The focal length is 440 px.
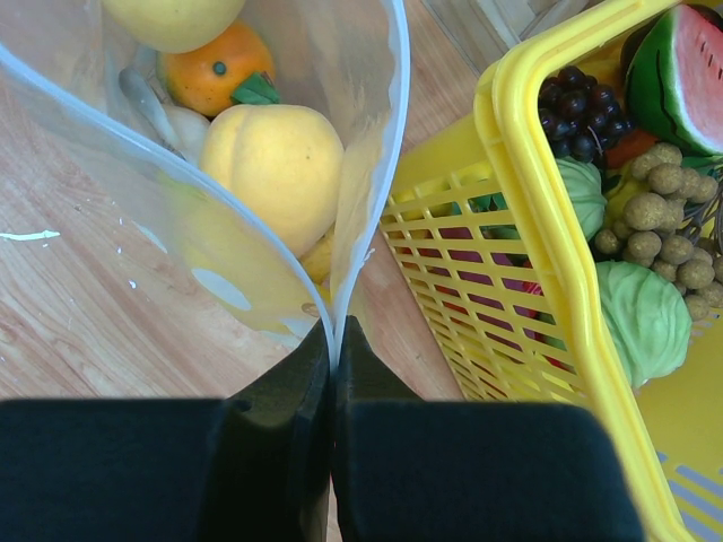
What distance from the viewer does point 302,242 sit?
0.213 m

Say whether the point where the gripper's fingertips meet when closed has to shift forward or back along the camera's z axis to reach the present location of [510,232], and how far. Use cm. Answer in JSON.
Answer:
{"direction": "forward", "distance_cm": 5.6}

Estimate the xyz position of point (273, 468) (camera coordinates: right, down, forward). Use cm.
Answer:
(-1.0, 2.3, 5.0)

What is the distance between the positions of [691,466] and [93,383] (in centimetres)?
42.9

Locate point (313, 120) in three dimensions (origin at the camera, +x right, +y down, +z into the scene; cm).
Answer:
(-2.1, -7.0, 20.7)

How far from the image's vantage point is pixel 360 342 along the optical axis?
11.6 centimetres

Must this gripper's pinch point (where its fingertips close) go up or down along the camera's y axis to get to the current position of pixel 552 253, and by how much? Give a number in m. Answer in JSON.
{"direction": "up", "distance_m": 0.025}

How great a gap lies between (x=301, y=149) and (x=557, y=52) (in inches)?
4.34

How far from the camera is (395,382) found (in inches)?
3.51

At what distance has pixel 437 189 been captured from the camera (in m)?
0.248

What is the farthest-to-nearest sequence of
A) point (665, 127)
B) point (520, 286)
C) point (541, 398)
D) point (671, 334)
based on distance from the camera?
point (665, 127) → point (671, 334) → point (541, 398) → point (520, 286)

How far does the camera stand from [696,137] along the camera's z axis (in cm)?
32.1

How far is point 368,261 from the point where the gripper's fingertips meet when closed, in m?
0.244

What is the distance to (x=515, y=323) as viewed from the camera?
246 millimetres

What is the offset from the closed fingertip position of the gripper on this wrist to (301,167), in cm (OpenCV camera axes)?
(-2.0, -6.6, 5.3)

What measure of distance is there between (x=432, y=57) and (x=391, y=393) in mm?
392

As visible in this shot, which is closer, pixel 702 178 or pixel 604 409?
pixel 604 409

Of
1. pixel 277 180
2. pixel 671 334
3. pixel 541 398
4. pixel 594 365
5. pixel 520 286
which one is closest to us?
pixel 594 365

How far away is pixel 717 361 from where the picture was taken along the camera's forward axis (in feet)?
1.209

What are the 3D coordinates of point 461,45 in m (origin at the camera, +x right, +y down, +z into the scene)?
(0.096, -0.206, 0.404)

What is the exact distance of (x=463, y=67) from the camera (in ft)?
1.361

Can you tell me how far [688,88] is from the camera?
0.305m

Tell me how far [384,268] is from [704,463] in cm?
27.3

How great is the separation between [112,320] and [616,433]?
318 mm

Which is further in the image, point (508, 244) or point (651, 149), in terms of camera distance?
point (651, 149)

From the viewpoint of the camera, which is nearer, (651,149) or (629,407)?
(629,407)

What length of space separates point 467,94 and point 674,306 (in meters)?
0.254
